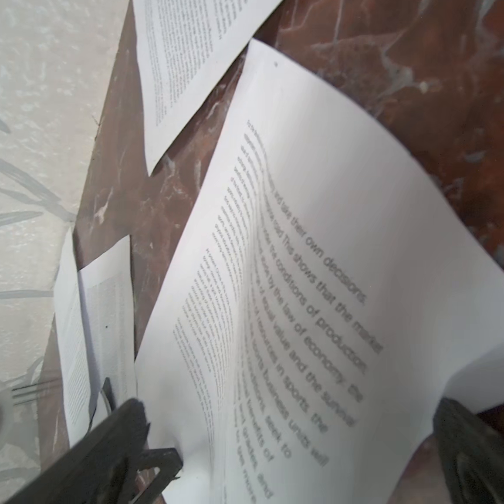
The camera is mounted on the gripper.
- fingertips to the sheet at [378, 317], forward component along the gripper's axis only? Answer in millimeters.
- 26 mm
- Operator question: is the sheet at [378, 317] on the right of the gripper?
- yes
